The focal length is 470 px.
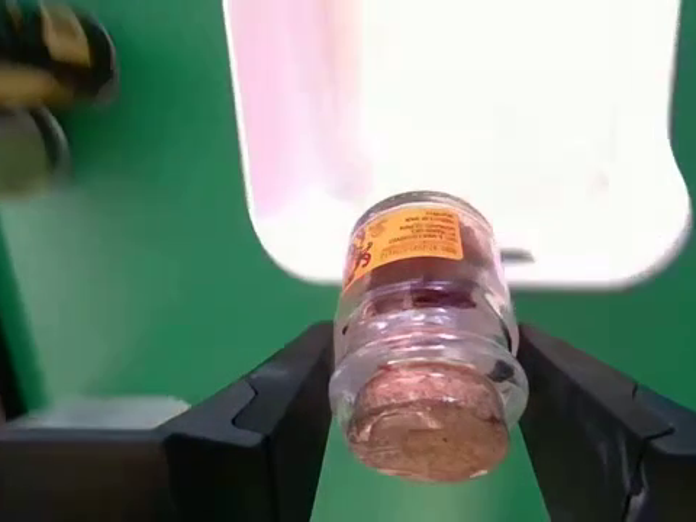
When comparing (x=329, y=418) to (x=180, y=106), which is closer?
(x=329, y=418)

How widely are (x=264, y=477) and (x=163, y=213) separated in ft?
0.810

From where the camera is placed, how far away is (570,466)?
0.074 metres

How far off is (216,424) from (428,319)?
0.041 m

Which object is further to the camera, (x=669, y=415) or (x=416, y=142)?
(x=416, y=142)

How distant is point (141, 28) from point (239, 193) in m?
0.099

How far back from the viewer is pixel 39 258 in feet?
1.050

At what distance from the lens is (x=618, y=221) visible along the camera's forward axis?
7.47 inches

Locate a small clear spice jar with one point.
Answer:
(419, 313)

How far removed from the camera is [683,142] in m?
0.188

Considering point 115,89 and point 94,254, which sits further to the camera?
point 94,254

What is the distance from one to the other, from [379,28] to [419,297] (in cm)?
16.7

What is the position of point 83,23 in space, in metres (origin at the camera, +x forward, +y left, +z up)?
(0.245, 0.132, 0.119)

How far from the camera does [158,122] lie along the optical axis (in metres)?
0.265

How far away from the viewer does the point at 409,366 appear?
0.263 feet

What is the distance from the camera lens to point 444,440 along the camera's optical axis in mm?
80

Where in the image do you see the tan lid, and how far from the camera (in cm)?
(429, 425), 7.8 cm

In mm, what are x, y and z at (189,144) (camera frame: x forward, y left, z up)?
(263, 86, 64)

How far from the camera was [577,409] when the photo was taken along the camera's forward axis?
0.236 feet
